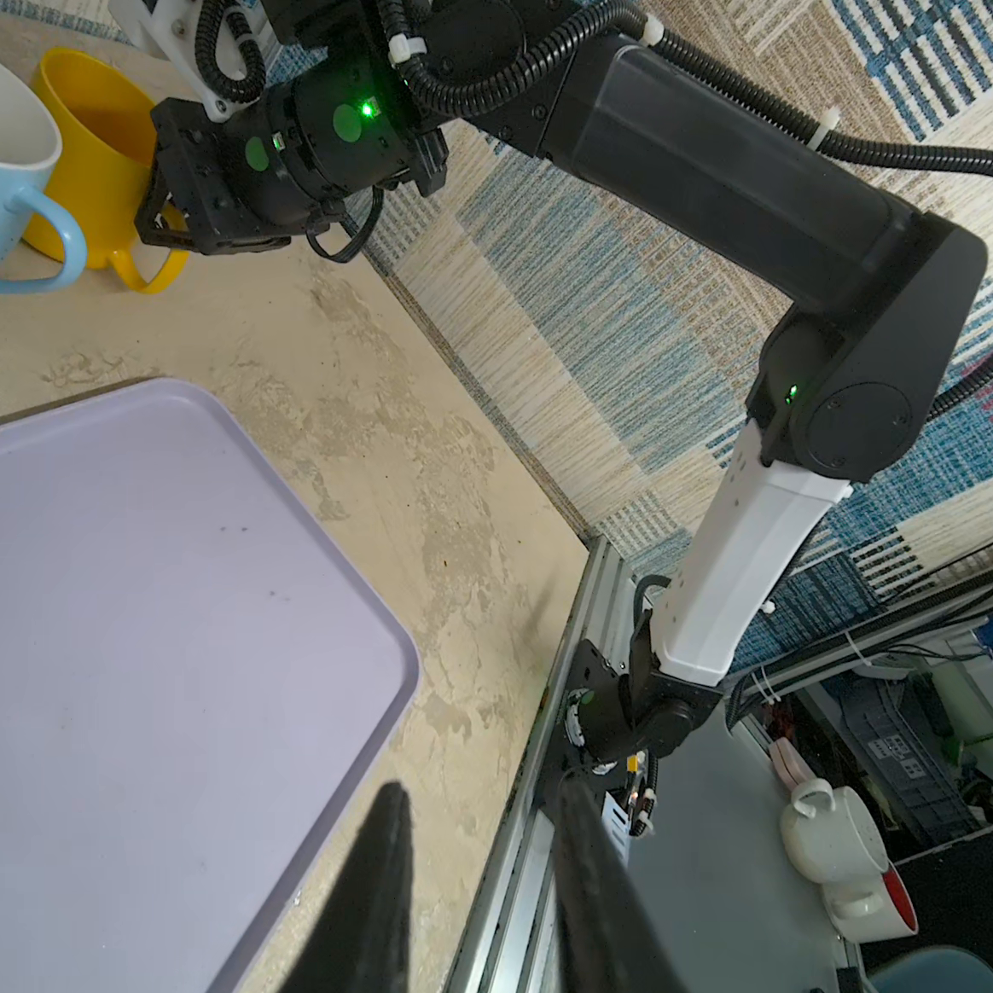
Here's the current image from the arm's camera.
Is it wrong to say the yellow mug at (95, 101) isn't to the left of the white mug at (828, 830)?
Yes

Imagine arms parked at each side of the frame. Which arm, right or left, would need to stretch less to reach the white mug at (828, 830)?
Right

Starting at the camera, which would the arm touch after the longer straight move, the white mug at (828, 830) or the yellow mug at (95, 101)?
The white mug

Starting from the centre of the picture, which direction leads away from the yellow mug at (95, 101), left or right?
Right

Sweeping upward from the bottom border of the picture, would the yellow mug at (95, 101) be reached after the white mug at (828, 830)?
Yes

Suppose the white mug at (828, 830) and the yellow mug at (95, 101) were aligned directly in front of the lens, one behind the other. Which would be hidden, the white mug at (828, 830) or the yellow mug at (95, 101)?
The white mug

